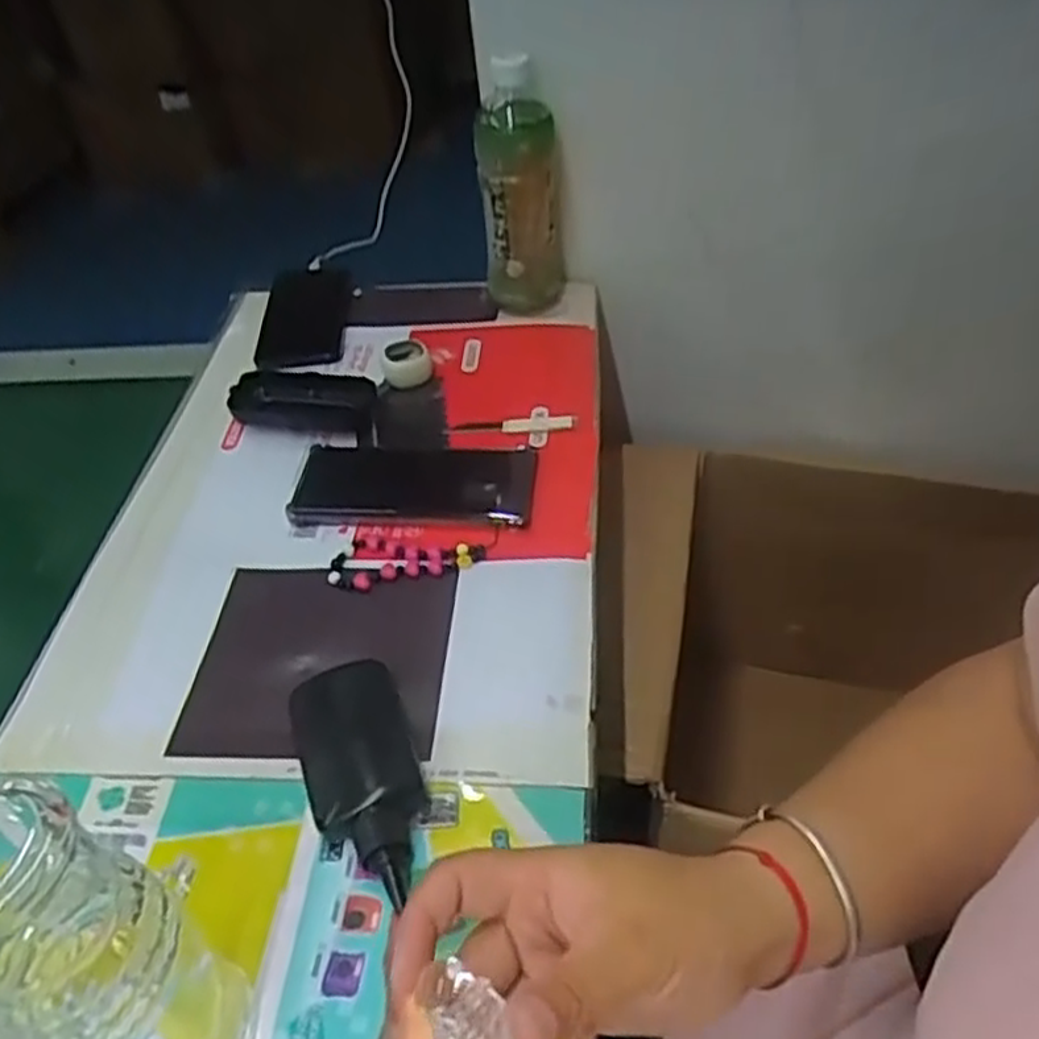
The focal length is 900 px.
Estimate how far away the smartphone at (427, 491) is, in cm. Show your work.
Edge pixels: (296, 485), (534, 488)
Real size across the line of sight ≈ 16.6 cm
Size in the image = √((534 - 296)² + (488 - 485)²) = 238 px
Distance from the camera = focal length × real size / size in the image = 900 × 16.6 / 238 = 62.8 cm
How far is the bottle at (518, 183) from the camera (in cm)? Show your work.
Edge pixels: (506, 54), (533, 313)
Real size across the line of sight ≈ 21.0 cm
Size in the image = √((533 - 506)² + (313 - 54)²) = 260 px
Distance from the camera = focal length × real size / size in the image = 900 × 21.0 / 260 = 72.7 cm
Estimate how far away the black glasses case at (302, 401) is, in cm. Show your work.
Edge pixels: (228, 395), (376, 408)
Real size across the line of sight ≈ 11.5 cm
Size in the image = √((376 - 228)² + (408 - 395)²) = 149 px
Distance from the camera = focal length × real size / size in the image = 900 × 11.5 / 149 = 69.5 cm
